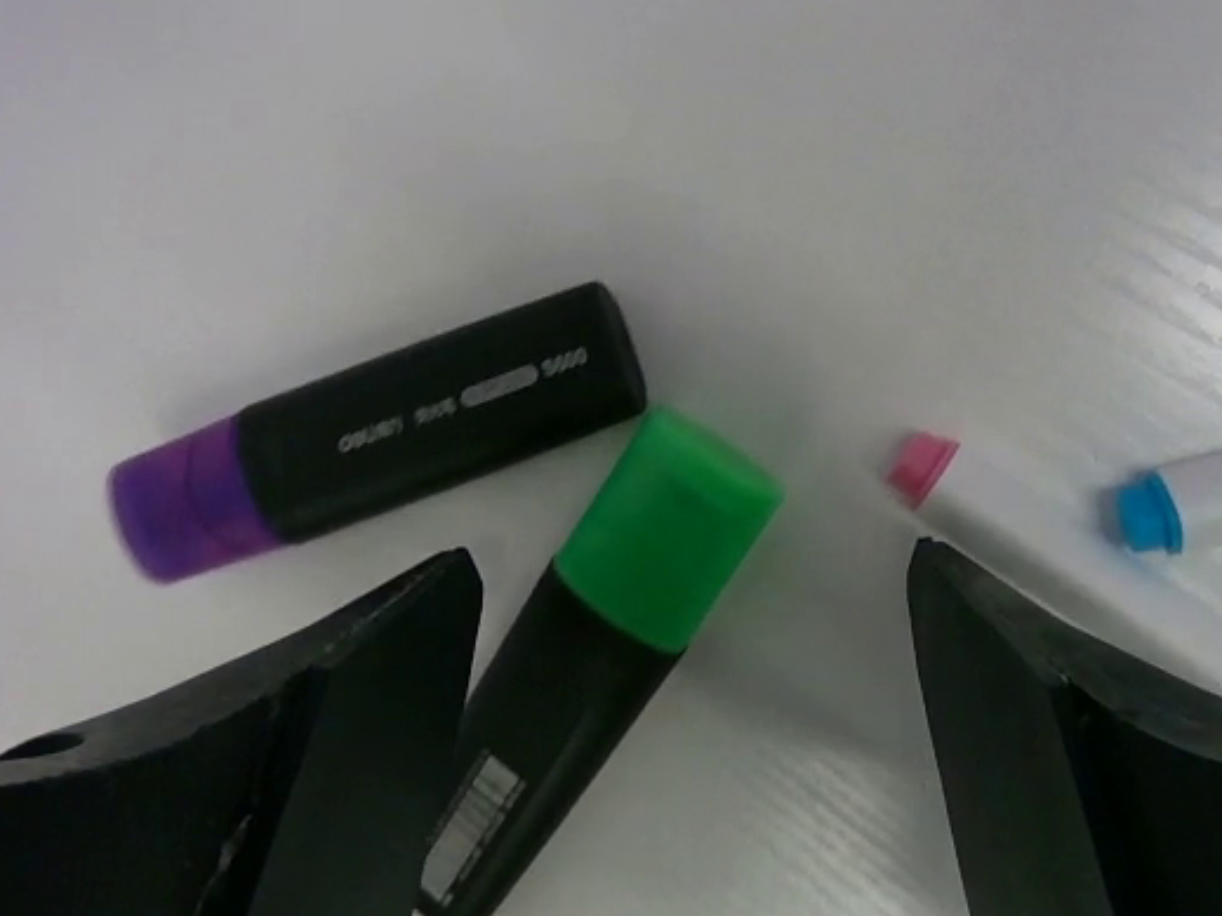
Width of the purple-capped highlighter at pixel x=417, y=436 please. About 25 millimetres.
Tell me the distance from the camera to the pink-capped marker. About 141 millimetres.
How far from the camera would you say the purple-capped highlighter at pixel x=417, y=436 is? About 158 millimetres.
depth from camera for the green-capped highlighter at pixel x=592, y=662 About 152 millimetres.
